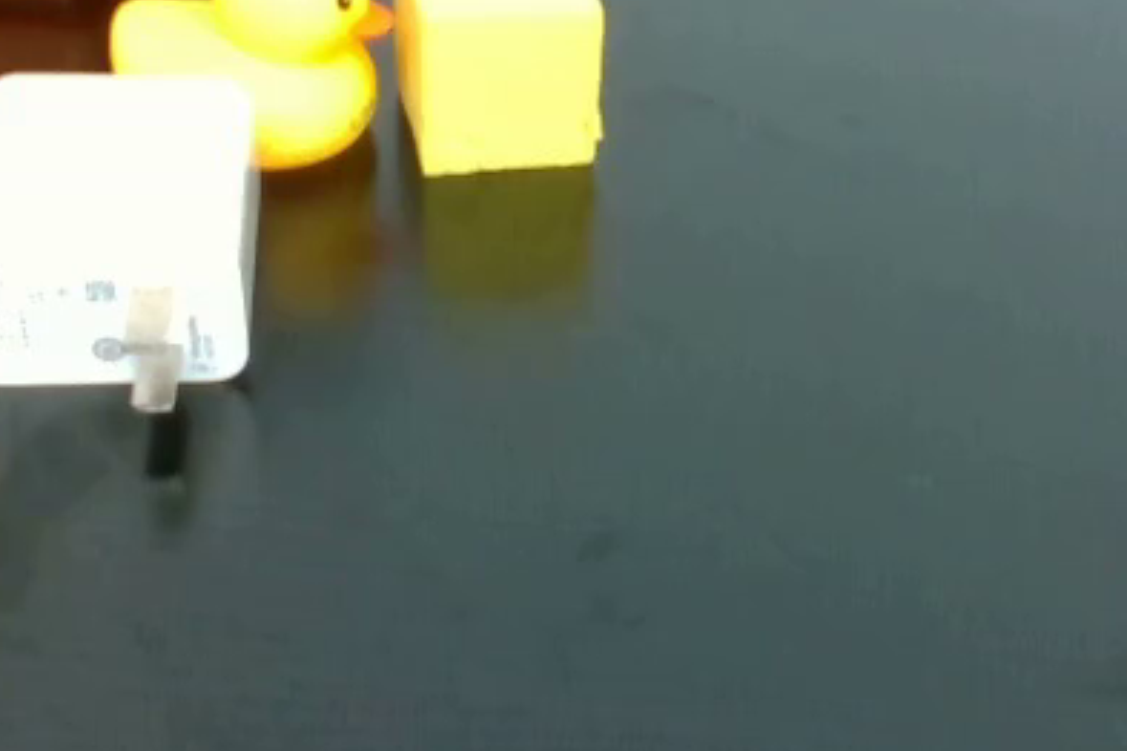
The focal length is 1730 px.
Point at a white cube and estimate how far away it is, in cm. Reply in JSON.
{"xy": [110, 190], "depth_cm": 30.6}
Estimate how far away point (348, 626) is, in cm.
28.2
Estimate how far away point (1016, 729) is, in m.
0.28
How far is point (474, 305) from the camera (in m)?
0.34
